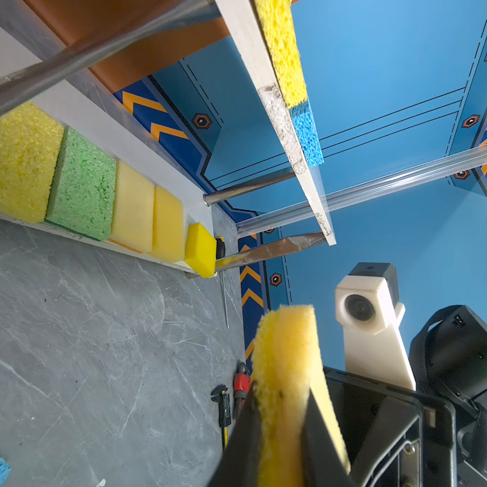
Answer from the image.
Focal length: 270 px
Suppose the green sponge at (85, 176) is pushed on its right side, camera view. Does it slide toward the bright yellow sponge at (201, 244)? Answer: no
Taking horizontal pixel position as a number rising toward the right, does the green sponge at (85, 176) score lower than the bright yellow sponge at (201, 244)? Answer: yes
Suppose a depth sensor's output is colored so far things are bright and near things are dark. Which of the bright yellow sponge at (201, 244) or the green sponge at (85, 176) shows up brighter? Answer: the bright yellow sponge
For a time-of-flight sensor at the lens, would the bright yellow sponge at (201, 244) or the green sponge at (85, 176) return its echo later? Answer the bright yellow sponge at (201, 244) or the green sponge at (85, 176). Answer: the bright yellow sponge
